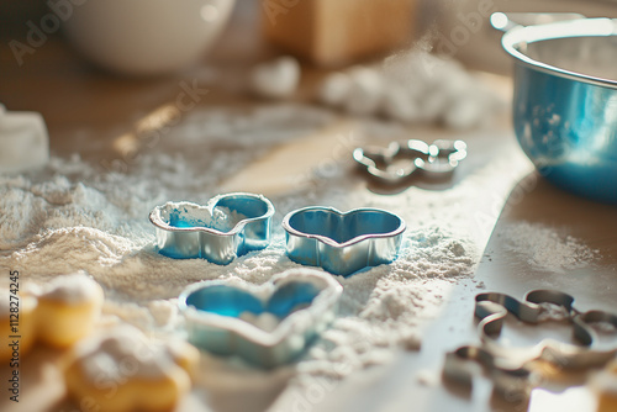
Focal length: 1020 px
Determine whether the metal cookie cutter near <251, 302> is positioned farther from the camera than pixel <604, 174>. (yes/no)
No
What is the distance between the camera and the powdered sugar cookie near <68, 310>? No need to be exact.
41 cm
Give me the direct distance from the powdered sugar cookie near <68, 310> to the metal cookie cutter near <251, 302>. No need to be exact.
8 cm
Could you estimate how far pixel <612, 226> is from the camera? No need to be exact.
54 cm
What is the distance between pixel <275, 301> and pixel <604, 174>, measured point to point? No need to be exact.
20 cm
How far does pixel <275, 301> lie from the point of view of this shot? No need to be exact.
44 cm
